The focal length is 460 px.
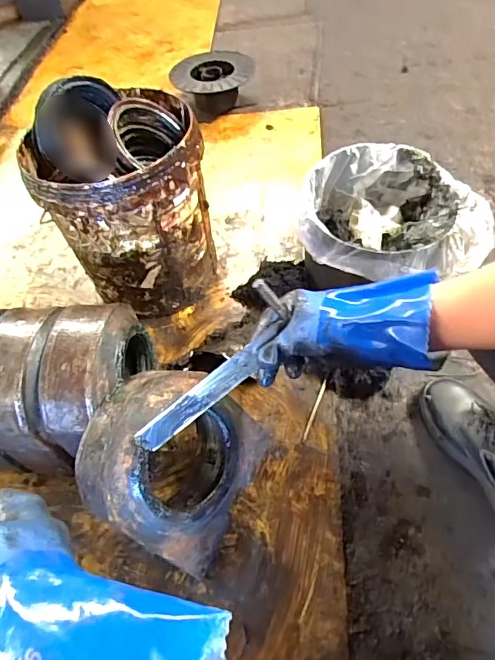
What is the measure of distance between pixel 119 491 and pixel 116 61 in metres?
1.793

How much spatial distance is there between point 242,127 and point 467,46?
948mm

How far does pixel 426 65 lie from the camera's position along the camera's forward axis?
1642mm

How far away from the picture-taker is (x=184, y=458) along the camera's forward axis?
78.2cm

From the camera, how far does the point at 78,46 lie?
189.0 centimetres

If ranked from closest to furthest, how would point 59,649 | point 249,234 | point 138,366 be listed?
point 59,649, point 138,366, point 249,234

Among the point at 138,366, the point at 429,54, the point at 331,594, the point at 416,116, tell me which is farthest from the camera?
the point at 429,54

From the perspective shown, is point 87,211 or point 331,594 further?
point 87,211

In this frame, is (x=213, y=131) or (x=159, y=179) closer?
(x=159, y=179)

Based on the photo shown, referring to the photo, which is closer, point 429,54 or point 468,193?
point 468,193

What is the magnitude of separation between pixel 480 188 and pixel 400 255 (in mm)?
562

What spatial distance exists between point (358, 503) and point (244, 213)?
0.730 meters

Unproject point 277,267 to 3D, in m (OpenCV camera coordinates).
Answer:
(0.062, -0.131, 0.962)

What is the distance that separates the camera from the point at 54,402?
2.080ft

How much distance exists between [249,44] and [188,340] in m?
1.423

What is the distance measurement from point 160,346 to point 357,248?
1.388 ft

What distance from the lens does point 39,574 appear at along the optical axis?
0.223 meters

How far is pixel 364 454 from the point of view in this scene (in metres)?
0.764

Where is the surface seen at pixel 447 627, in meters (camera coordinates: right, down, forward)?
(0.267, 0.397, 0.617)

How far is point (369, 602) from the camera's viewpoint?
2.106 feet

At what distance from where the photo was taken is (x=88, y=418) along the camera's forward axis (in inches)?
24.91

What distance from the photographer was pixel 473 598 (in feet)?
2.051

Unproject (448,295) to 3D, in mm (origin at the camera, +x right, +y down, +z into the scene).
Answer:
(177, -30, 408)
